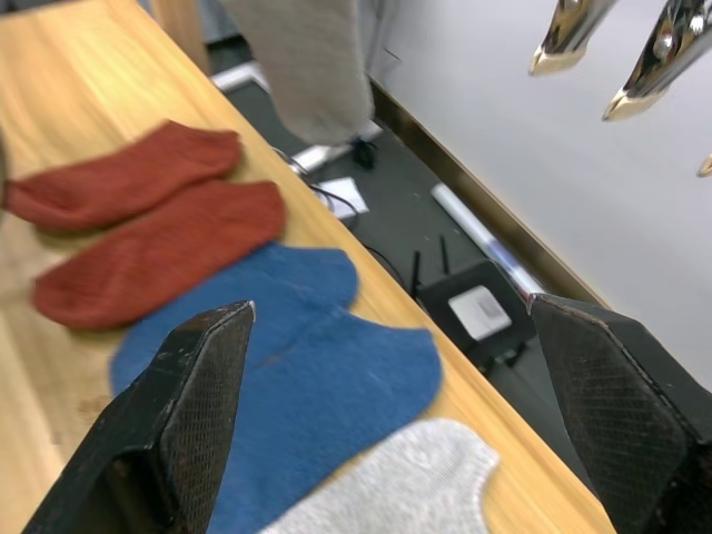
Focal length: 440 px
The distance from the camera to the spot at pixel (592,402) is 7.8 cm.
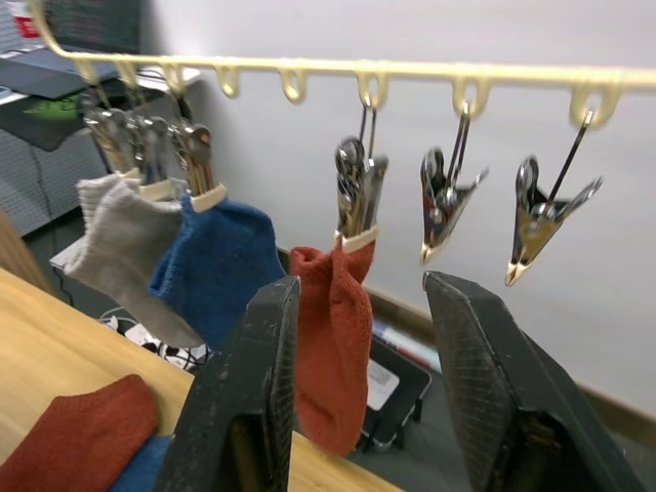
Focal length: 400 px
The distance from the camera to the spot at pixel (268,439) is 6.3 cm.
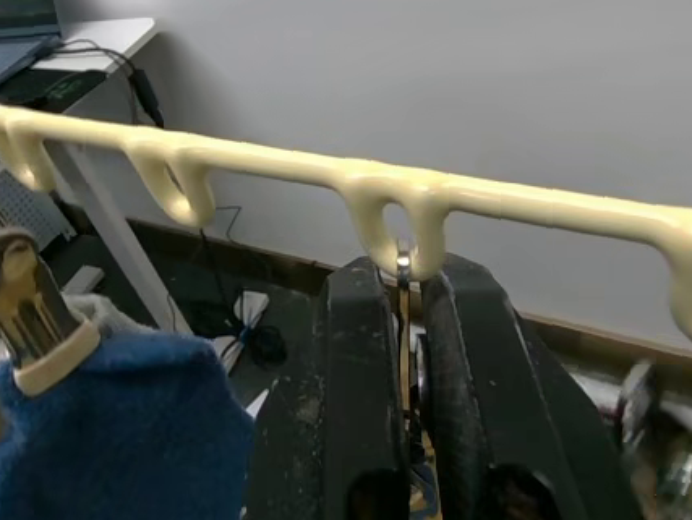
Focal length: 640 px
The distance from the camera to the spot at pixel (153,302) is 112.7 cm.
